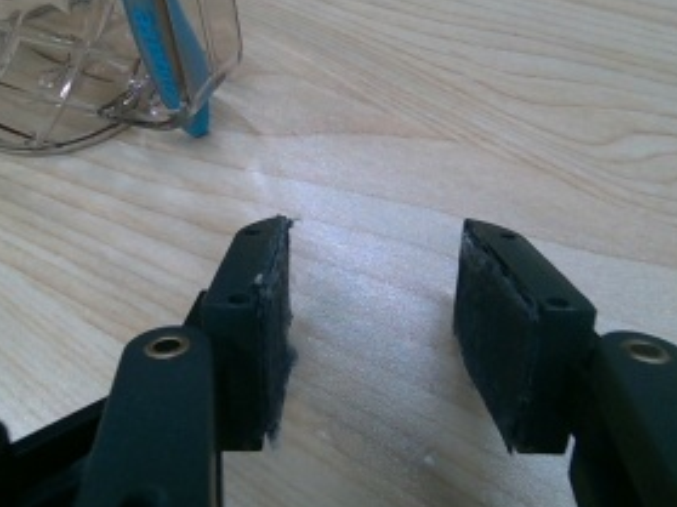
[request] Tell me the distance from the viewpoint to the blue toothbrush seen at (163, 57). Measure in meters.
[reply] 0.108 m or so.
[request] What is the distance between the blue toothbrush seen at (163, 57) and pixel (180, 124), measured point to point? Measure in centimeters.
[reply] Around 3.1 cm, point to point.
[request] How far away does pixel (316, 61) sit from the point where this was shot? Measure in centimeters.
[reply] Depth: 15.3 cm.
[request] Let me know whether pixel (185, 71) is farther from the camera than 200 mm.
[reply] no
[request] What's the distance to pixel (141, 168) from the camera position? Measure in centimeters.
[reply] 13.6 cm, roughly.
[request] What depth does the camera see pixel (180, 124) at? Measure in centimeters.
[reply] Somewhere near 13.8 cm.
